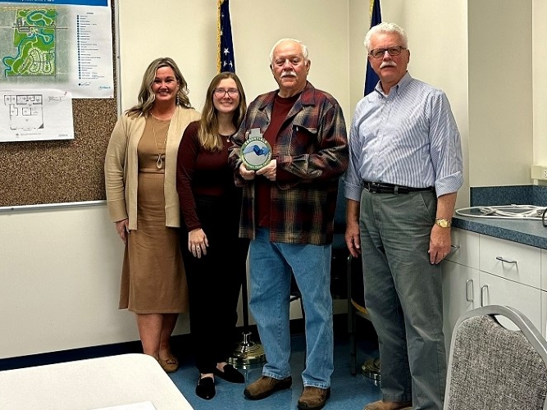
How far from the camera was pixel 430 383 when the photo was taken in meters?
2.92

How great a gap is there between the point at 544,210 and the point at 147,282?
1.96 metres

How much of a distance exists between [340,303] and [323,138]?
167 centimetres

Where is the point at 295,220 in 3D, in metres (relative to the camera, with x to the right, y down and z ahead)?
(0.10, 0.07, 3.10)

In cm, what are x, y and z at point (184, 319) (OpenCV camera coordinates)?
(-51, 66, 417)

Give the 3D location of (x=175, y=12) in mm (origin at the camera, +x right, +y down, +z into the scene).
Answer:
(-542, -1069, 3986)

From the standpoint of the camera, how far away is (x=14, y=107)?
3.71 m

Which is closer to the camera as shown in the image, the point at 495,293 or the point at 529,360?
the point at 529,360

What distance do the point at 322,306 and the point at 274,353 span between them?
361 millimetres

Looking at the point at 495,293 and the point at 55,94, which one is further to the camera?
the point at 55,94

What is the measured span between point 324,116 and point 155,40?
4.33 feet

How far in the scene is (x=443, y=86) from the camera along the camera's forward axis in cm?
343

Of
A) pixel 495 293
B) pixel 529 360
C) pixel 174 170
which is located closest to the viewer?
pixel 529 360

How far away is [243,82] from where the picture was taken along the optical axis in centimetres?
416

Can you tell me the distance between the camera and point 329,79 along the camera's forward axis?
4369 mm

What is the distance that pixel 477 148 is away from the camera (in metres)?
3.25

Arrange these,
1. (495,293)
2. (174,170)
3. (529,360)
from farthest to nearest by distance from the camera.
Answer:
(174,170) → (495,293) → (529,360)

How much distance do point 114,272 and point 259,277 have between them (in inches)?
42.3

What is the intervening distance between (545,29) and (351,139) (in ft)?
3.25

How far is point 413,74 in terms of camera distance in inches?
146

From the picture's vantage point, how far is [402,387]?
10.3 feet

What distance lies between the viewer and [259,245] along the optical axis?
10.7 feet

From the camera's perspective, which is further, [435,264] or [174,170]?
[174,170]
